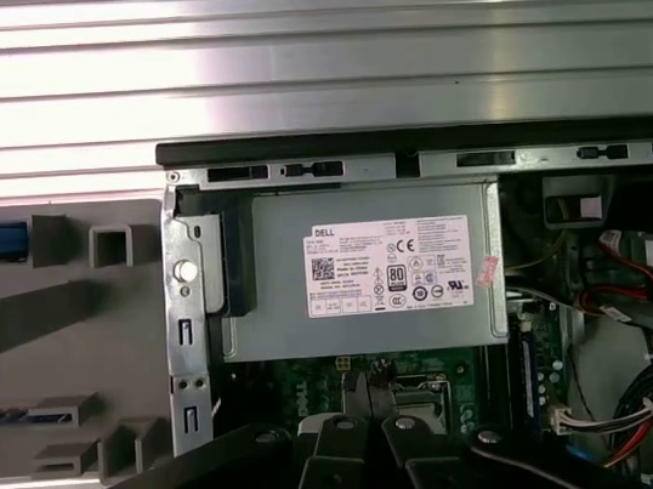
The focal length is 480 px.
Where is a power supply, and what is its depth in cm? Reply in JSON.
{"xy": [367, 271], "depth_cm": 22.2}
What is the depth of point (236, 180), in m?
0.213
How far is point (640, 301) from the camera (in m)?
0.301
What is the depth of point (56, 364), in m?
0.364
